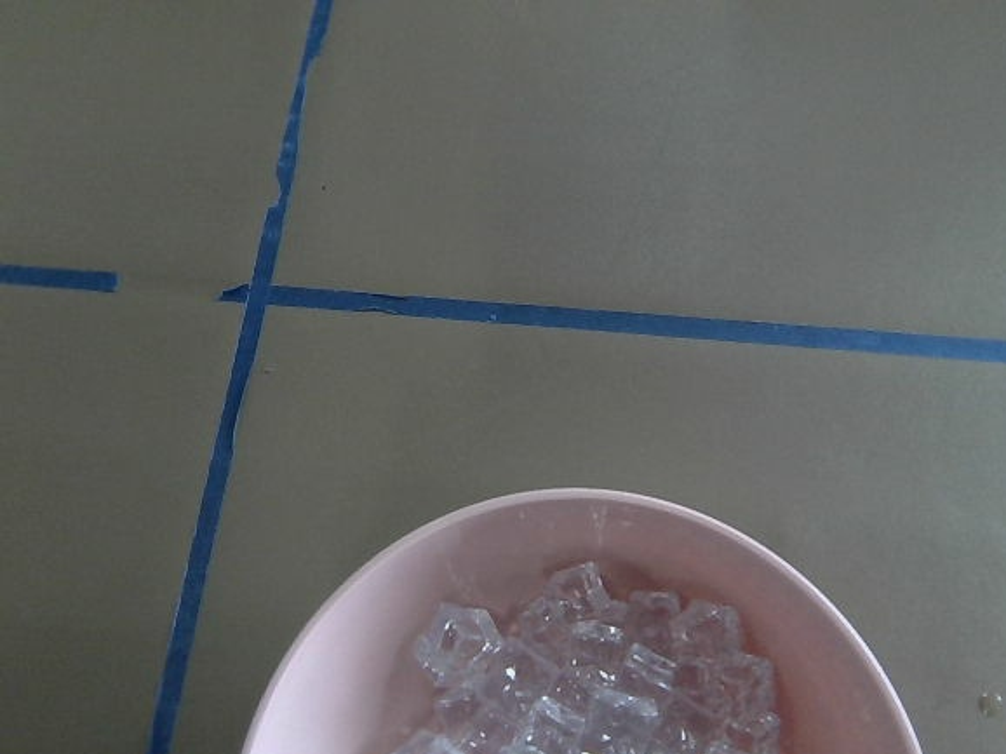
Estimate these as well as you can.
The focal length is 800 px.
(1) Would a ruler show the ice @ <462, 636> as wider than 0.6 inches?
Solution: yes
